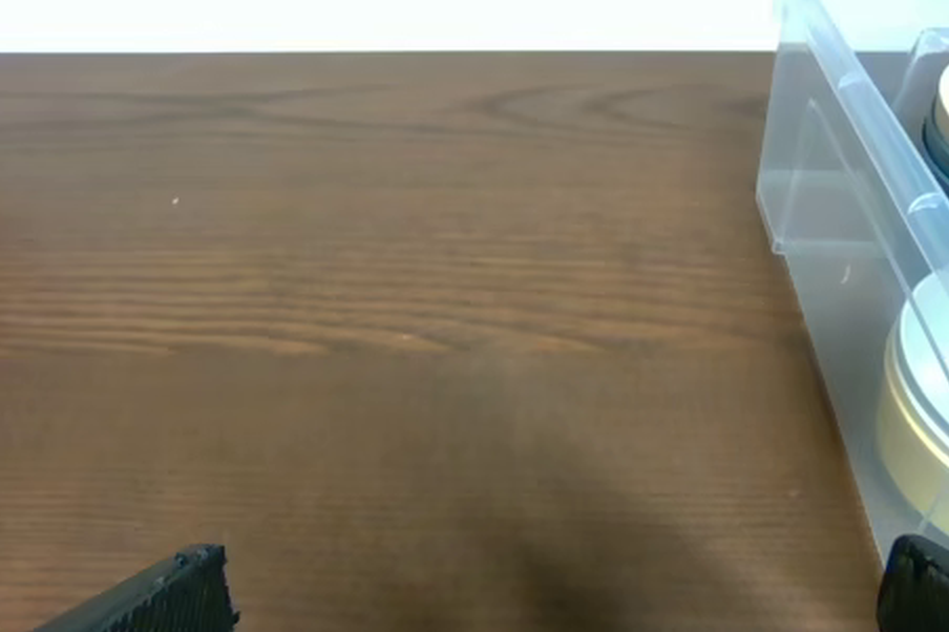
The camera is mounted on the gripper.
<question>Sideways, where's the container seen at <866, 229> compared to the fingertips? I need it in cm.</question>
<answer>right by 12.7</answer>
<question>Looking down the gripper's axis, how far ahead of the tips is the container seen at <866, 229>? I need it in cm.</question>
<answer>18.4</answer>
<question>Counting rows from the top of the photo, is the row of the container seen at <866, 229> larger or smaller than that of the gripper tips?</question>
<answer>smaller</answer>
